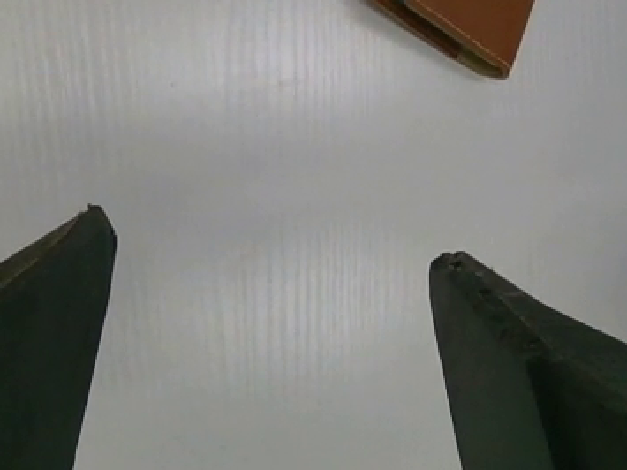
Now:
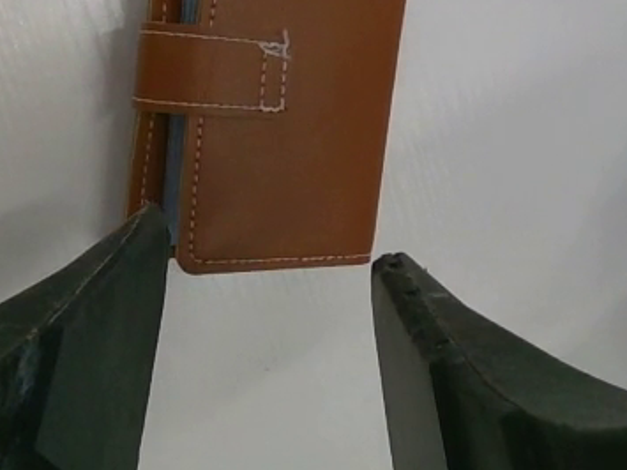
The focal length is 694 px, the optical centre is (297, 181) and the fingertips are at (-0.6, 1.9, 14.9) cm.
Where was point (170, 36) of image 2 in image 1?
out of view
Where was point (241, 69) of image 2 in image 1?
out of view
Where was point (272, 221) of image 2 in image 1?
[462, 3]
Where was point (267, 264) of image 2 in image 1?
[452, 30]
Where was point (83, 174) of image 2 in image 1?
out of view
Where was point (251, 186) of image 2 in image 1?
out of view
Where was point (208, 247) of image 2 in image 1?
out of view
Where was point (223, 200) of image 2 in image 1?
out of view
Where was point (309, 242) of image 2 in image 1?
[479, 27]
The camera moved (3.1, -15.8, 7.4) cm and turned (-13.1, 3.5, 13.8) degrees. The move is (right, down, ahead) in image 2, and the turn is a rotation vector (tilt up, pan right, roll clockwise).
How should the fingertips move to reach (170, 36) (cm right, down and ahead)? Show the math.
Same point in image 1: out of view, so can't triangulate
Depth ≈ 16.4 cm
Right of the camera = (x − centre x) × depth / focal length = (170 − 297) × 16.4 / 694 = -3.0 cm
Down from the camera = (y − centre y) × depth / focal length = (36 − 181) × 16.4 / 694 = -3.4 cm
Offset = (right, down, depth) − fingertips = (-3.0, -3.4, 16.4) − (-0.6, 1.9, 14.9) = (-2.4, -5.3, 1.5) cm
Between the fingers? no
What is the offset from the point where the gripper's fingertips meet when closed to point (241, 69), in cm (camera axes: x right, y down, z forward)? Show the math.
Same point in image 1: out of view, so can't triangulate
Depth ≈ 17.2 cm
Right of the camera = (x − centre x) × depth / focal length = (241 − 297) × 17.2 / 694 = -1.4 cm
Down from the camera = (y − centre y) × depth / focal length = (69 − 181) × 17.2 / 694 = -2.8 cm
Offset = (right, down, depth) − fingertips = (-1.4, -2.8, 17.2) − (-0.6, 1.9, 14.9) = (-0.8, -4.7, 2.3) cm
Between the fingers? no
